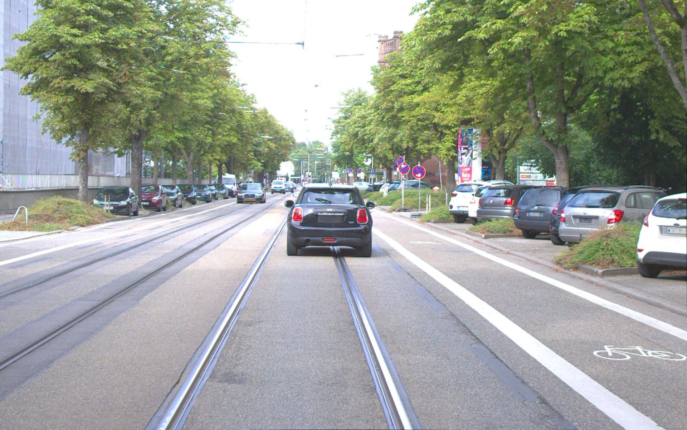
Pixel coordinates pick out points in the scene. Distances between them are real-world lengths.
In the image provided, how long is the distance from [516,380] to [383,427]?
7.30ft

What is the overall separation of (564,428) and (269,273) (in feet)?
38.3

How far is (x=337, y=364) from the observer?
10107mm

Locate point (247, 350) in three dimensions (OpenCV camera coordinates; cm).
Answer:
(-83, 123, 1088)

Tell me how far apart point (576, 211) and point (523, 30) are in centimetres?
1602

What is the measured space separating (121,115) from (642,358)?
48.4 meters

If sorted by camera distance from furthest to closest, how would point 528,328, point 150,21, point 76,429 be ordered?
point 150,21 → point 528,328 → point 76,429

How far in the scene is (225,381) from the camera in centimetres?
922

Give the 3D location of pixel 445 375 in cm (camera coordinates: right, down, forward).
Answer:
(81, 128, 956)

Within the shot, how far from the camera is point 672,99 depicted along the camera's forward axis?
3695 cm

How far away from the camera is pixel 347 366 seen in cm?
993

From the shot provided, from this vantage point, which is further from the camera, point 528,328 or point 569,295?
point 569,295

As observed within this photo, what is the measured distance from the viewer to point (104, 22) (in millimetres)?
47302

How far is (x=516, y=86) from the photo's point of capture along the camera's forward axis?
41.6m

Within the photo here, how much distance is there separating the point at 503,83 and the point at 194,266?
29.4m

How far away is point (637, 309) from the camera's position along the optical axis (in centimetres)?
1508

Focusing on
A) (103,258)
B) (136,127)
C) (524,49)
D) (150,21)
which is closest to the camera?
(103,258)

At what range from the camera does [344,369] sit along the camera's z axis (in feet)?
32.0

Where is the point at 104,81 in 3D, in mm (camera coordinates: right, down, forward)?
(-8768, -4739, 45461)

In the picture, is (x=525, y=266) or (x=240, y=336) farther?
(x=525, y=266)

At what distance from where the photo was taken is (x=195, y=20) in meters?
59.9

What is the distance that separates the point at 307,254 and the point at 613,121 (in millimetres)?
20831

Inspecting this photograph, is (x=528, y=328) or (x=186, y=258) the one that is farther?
(x=186, y=258)
